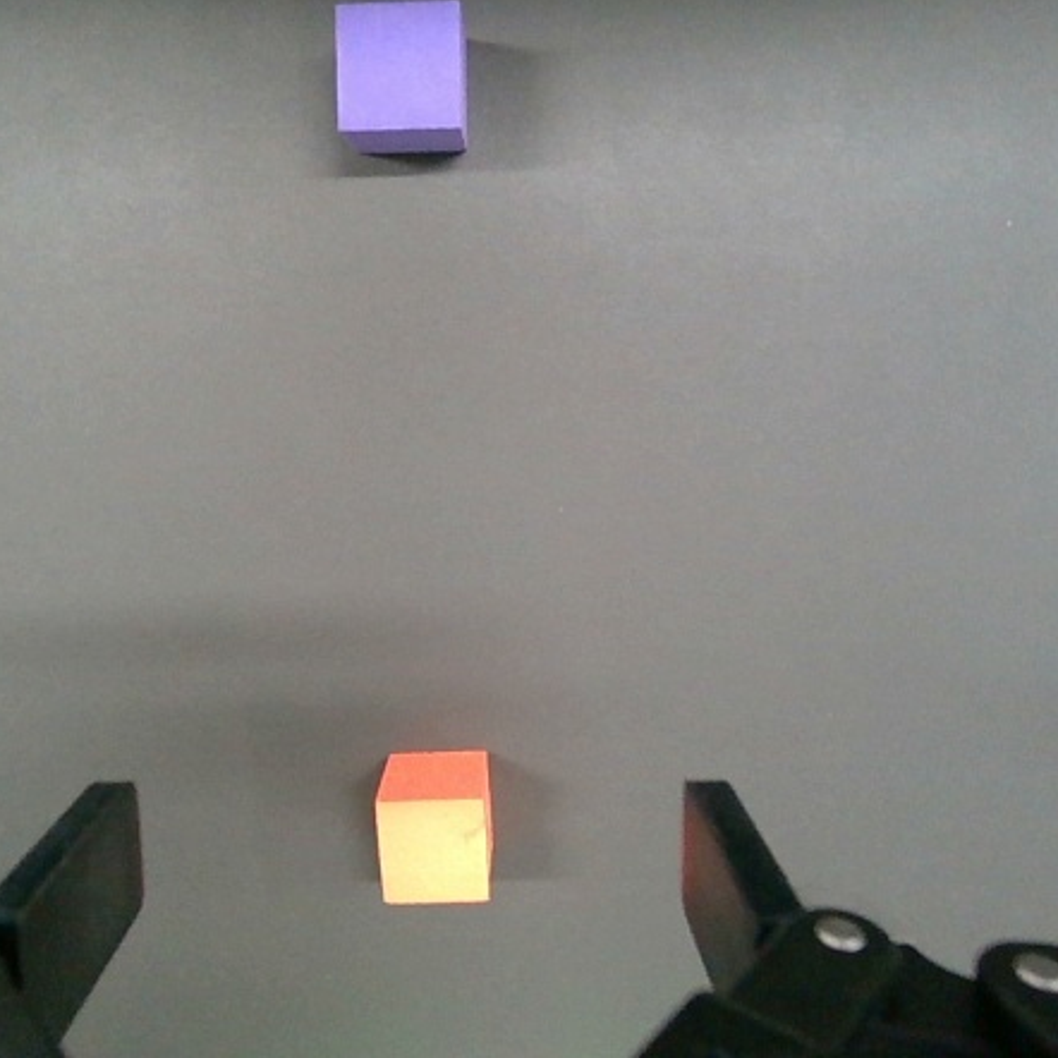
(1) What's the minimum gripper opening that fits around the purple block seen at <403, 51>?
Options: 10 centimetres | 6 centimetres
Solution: 6 centimetres
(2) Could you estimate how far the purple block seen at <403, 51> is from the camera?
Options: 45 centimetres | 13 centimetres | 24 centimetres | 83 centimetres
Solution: 45 centimetres
